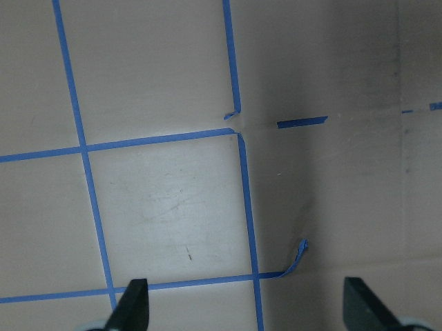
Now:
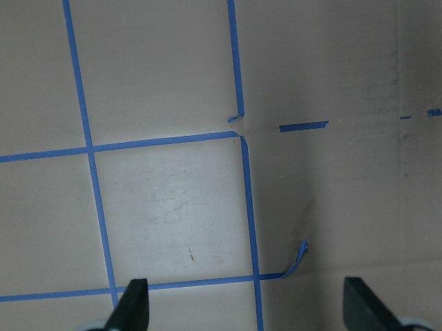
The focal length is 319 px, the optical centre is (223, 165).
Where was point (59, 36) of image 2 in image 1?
[49, 33]
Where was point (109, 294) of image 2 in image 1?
[107, 295]
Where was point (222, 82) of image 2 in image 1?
[217, 78]
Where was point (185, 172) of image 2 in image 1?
[181, 170]
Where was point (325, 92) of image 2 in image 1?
[324, 87]
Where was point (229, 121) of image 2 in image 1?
[225, 118]
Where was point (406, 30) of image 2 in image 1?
[407, 21]
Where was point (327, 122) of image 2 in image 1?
[326, 117]
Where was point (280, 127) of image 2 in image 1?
[278, 123]
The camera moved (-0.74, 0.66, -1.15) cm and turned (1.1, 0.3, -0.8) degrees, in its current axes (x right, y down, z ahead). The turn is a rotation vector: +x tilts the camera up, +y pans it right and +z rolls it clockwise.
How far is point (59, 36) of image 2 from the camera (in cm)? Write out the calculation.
In image 1: (49, 33)
Lens distortion: small
With the camera's turn undone = (49, 33) rotated by (-1.1, -0.3, 0.8) degrees = (50, 37)
Disparity in x = 50 − 59 = -9 px, too small to triangulate
Depth by eye ≈ 47.7 cm
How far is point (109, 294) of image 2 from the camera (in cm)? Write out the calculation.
In image 1: (107, 295)
Lens distortion: small
With the camera's turn undone = (107, 295) rotated by (-1.1, -0.3, 0.8) degrees = (102, 301)
Disparity in x = 102 − 109 = -7 px, too small to triangulate
Depth by eye ≈ 53.9 cm
